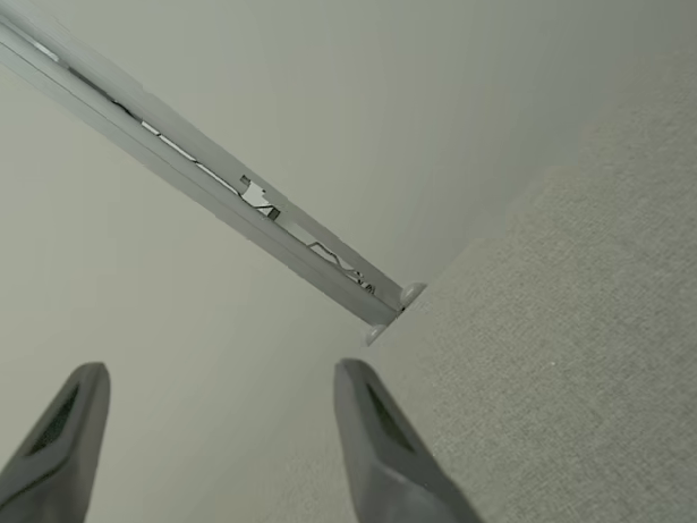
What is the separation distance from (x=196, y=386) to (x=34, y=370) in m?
0.23

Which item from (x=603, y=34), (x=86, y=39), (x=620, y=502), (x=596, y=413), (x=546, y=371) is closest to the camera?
(x=620, y=502)

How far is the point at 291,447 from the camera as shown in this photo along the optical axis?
44.3 centimetres

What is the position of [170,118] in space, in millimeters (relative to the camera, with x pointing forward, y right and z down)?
(644, -205, -168)

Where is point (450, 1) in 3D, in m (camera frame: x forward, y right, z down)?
(0.650, 0.100, -0.267)

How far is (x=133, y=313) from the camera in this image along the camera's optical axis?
70.6cm

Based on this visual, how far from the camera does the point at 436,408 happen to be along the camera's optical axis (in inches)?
12.83

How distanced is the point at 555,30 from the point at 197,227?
0.44 m

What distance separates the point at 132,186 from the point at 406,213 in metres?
0.34

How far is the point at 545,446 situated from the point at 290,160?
49.7cm

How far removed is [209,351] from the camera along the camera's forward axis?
740 mm

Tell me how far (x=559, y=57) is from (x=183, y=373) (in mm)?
581

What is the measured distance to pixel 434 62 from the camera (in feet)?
2.19

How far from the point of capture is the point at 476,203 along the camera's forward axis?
734mm

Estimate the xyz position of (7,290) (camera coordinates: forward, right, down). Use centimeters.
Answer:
(66.6, -44.8, 3.4)

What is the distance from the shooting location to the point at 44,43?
23.41 inches

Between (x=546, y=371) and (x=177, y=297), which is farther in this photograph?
(x=177, y=297)

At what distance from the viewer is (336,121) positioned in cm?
67.7

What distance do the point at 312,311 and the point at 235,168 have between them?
0.21 m

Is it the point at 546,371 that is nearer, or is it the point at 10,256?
the point at 546,371

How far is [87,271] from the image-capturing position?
67.8 cm

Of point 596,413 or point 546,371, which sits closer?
point 596,413

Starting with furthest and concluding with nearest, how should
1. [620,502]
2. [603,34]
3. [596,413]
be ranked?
[603,34] → [596,413] → [620,502]
